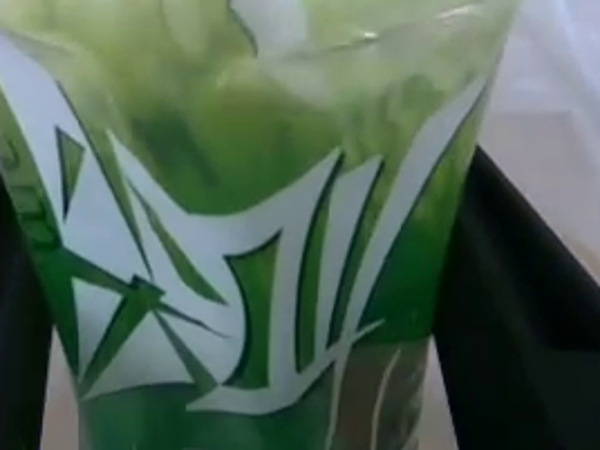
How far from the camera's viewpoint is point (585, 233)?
0.184 m

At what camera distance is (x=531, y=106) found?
0.155 meters

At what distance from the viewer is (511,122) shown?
0.162m

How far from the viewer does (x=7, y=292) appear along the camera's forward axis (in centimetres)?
8.5

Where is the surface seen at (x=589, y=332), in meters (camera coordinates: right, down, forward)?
(0.032, 0.012, 0.089)

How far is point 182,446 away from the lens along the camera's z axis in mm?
92

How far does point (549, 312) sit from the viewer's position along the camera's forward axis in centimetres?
9.3

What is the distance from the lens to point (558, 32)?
0.141 metres

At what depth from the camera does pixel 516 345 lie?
0.085 meters

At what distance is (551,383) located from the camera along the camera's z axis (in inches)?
3.18
